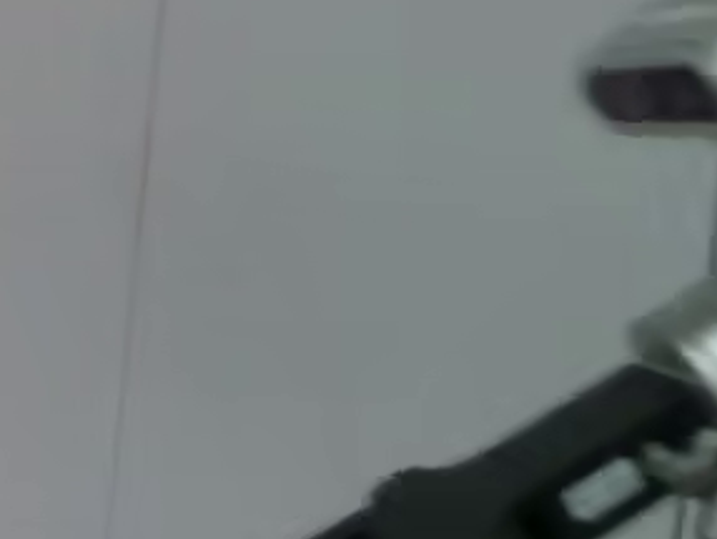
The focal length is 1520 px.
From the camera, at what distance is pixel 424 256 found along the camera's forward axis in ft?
2.943

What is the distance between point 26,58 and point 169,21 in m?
0.110

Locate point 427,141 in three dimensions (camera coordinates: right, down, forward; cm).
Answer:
(4.0, -7.5, 89.9)

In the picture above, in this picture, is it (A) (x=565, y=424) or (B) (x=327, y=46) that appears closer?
(A) (x=565, y=424)

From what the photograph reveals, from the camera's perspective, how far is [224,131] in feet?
3.147

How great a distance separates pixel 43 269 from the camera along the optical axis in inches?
39.95

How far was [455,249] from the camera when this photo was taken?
0.889 m

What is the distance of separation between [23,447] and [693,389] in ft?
2.106

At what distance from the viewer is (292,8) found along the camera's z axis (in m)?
0.940

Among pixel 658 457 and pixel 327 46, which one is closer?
pixel 658 457

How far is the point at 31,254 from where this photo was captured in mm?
1019

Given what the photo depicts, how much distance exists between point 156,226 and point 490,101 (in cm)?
23.6

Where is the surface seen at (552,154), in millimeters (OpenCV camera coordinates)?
(109, -65, 863)

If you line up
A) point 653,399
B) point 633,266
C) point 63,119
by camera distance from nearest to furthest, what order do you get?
point 653,399, point 633,266, point 63,119

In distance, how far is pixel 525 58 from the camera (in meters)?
0.873

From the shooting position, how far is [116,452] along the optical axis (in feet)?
3.245

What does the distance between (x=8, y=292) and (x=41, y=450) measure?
4.25 inches

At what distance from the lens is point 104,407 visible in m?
0.993

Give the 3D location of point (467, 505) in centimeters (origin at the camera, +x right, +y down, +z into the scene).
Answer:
(3.4, 7.3, 46.9)

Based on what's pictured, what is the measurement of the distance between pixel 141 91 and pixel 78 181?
2.91 inches

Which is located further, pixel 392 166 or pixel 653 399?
pixel 392 166

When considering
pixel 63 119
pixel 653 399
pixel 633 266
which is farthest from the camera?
pixel 63 119

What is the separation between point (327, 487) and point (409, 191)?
0.186m
